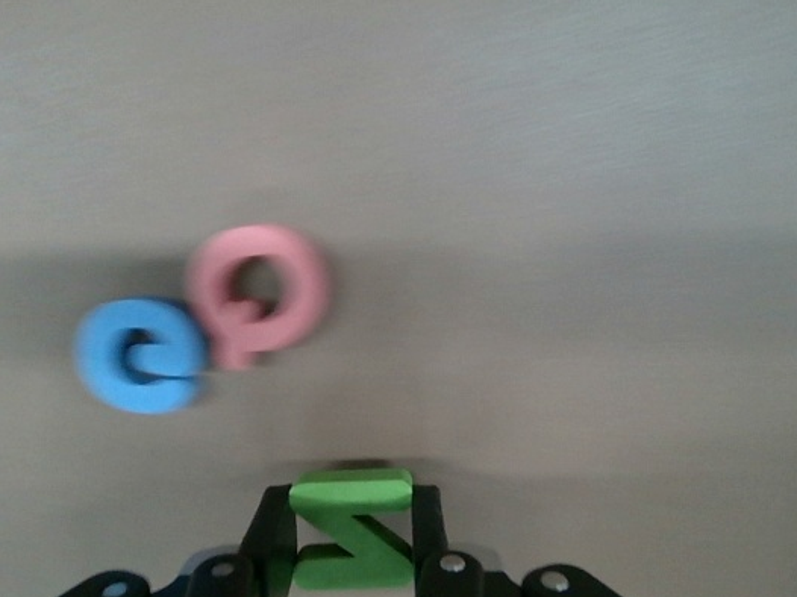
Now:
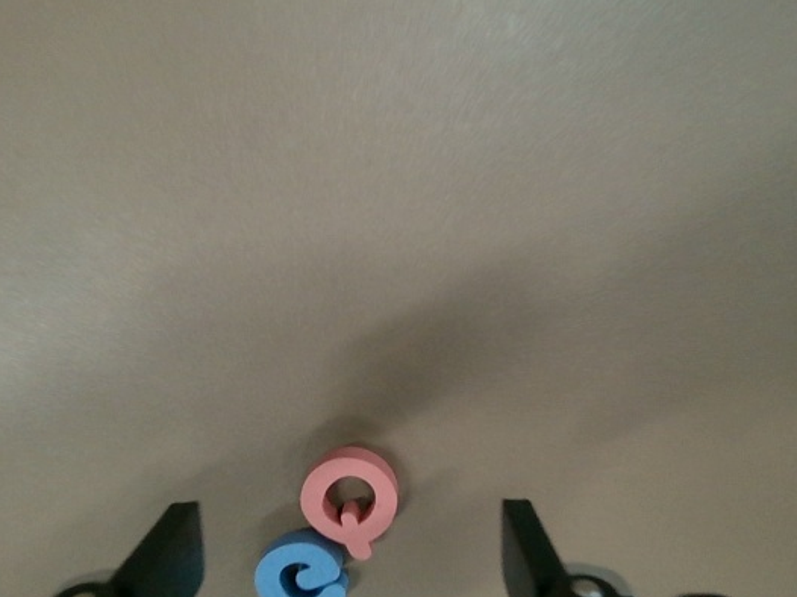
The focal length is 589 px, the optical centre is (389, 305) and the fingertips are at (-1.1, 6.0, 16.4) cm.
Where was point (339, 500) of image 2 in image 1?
[240, 290]
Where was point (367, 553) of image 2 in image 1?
[239, 366]
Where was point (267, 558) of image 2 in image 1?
[112, 305]
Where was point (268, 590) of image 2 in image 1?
[91, 344]
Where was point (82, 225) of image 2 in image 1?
out of view
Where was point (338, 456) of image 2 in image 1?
[274, 227]
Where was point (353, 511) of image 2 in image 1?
[251, 308]
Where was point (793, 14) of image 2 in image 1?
out of view
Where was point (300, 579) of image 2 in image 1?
[139, 353]
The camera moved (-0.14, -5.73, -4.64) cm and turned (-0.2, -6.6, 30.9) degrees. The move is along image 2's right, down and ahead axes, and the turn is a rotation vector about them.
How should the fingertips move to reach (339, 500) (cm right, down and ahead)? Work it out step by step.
Match in image 1: (240, 290)
Lens distortion: small
Without the rotation = (240, 290) rotated by (0.2, 6.6, -30.9) degrees = (320, 348)
Disparity in y = 348 - 500 = -152 px
Pixels from centre = 348 - 305 = 43 px
Depth = (focal length × move down - pixels from centre × move ahead) / disparity = (589 × (-5.73) - 43 × (-4.64)) / (-152) = (-3374.97 - (-199.52)) / (-152) = -3175.45 / (-152) = 20.9 cm
Right of the camera = (x - centre x) × depth / focal length = (339 - 389) × 20.9 / 589 = -1.8 cm
Down from the camera = (y - centre y) × depth / focal length = (500 - 305) × 20.9 / 589 = 6.9 cm
Offset = (right, down, depth) - fingertips = (-1.8, 6.9, 20.9) - (-1.1, 6.0, 16.4) = (-0.7, 0.9, 4.5) cm
Is that point where the fingertips would close? no
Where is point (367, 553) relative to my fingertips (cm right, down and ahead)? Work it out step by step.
Match in image 1: (239, 366)
Lens distortion: small
Without the rotation = (239, 366) rotated by (0.2, 6.6, -30.9) degrees = (357, 412)
Disparity in y = 412 - 553 = -141 px
Pixels from centre = 412 - 305 = 107 px
Depth = (focal length × move down - pixels from centre × move ahead) / disparity = (589 × (-5.73) - 107 × (-4.64)) / (-141) = (-3374.97 - (-496.48)) / (-141) = -2878.49 / (-141) = 20.4 cm
Right of the camera = (x - centre x) × depth / focal length = (367 - 389) × 20.4 / 589 = -0.8 cm
Down from the camera = (y - centre y) × depth / focal length = (553 - 305) × 20.4 / 589 = 8.6 cm
Offset = (right, down, depth) - fingertips = (-0.8, 8.6, 20.4) - (-1.1, 6.0, 16.4) = (0.3, 2.6, 4.0) cm
Is that point where the fingertips would close? no
